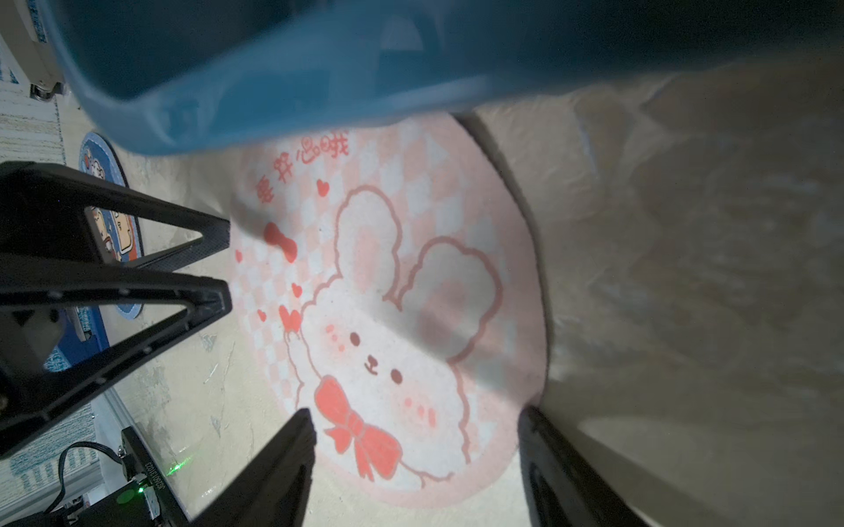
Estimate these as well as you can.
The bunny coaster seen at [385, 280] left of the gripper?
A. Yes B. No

A.

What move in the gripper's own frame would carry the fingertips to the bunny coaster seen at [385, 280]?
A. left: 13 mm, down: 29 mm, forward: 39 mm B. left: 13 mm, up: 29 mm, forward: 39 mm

B.

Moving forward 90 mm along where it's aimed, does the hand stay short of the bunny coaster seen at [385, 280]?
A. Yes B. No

B.

